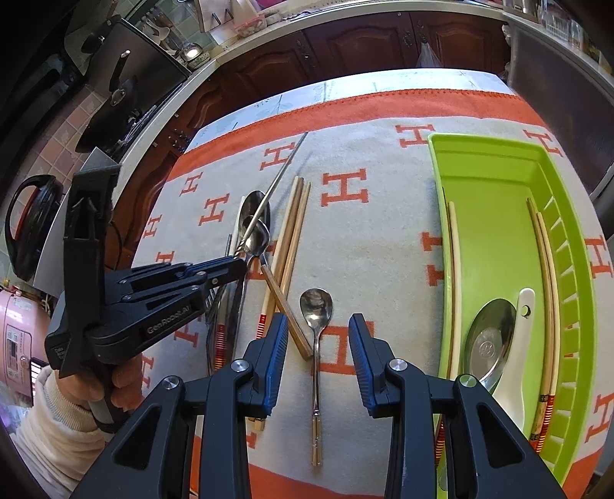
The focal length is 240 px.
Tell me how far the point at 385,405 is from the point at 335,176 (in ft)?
0.701

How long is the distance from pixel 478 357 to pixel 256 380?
14.1cm

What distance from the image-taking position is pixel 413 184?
7.68 inches

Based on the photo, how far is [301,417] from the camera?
15.3 centimetres

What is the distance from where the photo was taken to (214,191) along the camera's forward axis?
0.989 ft

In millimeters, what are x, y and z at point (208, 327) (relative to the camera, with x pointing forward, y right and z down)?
(215, -111, 65)

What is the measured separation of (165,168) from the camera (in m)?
0.503

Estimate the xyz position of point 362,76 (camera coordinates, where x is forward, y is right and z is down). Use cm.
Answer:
(31.5, 7.9, -33.2)

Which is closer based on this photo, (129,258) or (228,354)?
(228,354)

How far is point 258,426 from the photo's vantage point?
15.6cm

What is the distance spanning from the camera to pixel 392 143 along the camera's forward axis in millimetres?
223

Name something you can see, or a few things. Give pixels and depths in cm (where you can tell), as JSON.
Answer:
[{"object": "white ceramic spoon", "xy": [514, 361]}, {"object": "small spoon", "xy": [317, 307], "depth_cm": 17.5}, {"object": "green tray", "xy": [495, 161], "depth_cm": 14.8}, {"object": "metal spoon", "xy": [489, 338], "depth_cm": 12.3}, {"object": "pink appliance", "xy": [15, 338]}]

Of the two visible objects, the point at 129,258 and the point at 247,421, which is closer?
the point at 247,421

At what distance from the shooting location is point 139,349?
0.317ft

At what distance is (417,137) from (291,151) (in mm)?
154

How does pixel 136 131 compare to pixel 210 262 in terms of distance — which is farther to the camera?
pixel 136 131

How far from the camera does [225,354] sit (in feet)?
0.632

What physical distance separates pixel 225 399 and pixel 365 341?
0.061 meters
